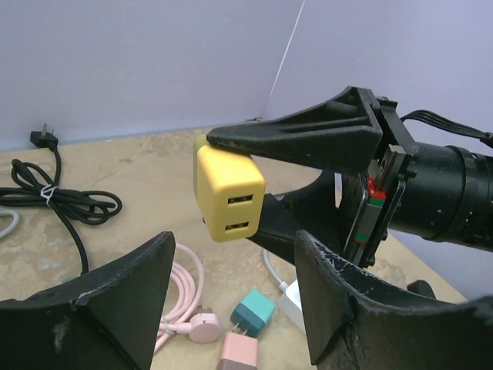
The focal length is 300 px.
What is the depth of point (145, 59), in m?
0.566
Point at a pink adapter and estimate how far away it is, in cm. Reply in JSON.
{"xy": [239, 356], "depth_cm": 32.5}
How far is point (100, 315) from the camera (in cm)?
7.3
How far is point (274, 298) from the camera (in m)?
0.425
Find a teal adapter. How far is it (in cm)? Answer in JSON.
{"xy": [252, 311], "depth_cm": 37.1}
